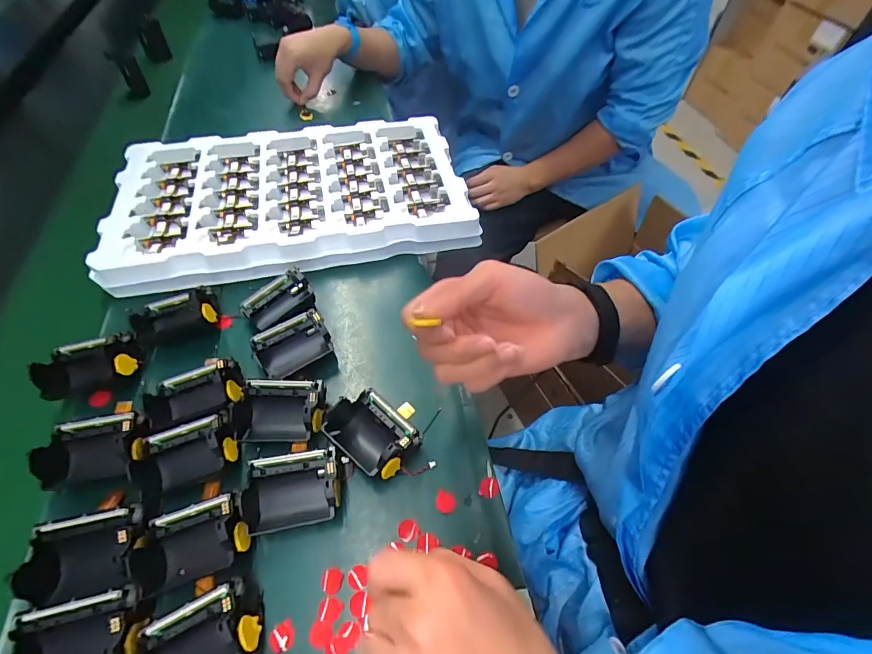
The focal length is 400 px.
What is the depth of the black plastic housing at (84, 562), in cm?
28.5
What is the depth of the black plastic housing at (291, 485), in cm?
32.0
